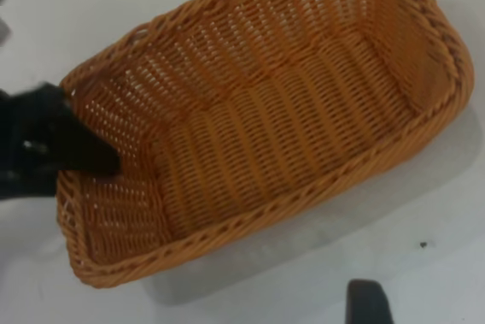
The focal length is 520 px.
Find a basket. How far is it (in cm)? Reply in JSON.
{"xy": [273, 123], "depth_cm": 42.5}
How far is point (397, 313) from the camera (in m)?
0.355
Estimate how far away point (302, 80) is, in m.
0.429
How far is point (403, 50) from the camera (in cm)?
37.0
